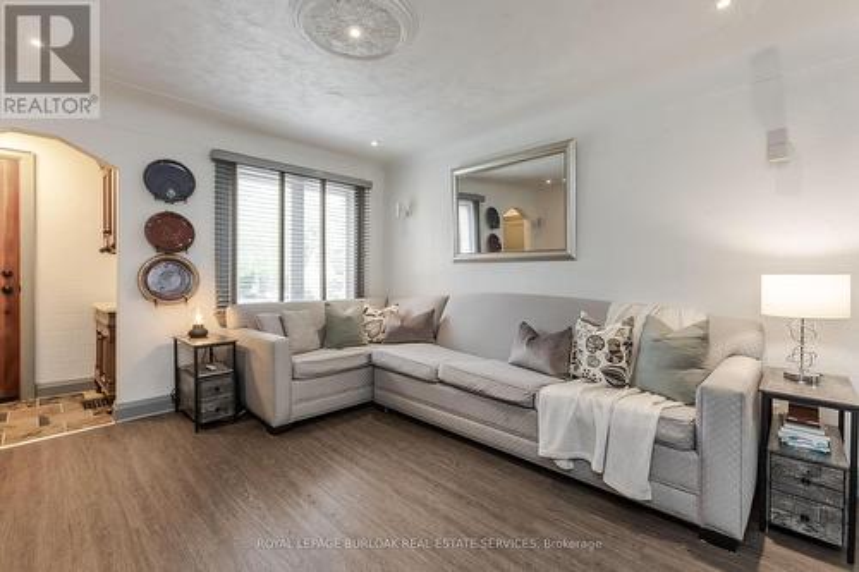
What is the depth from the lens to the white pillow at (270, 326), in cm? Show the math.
Edge pixels: (256, 324), (283, 324)
Actual size parallel to the image plane ~ 23.0 cm
Size in pixels = 283 - 256 = 27 px
Focal length ~ 400 px
Distance from the camera = focal length * actual size / size in pixels = 400 * 23.0 / 27 = 340.7 cm
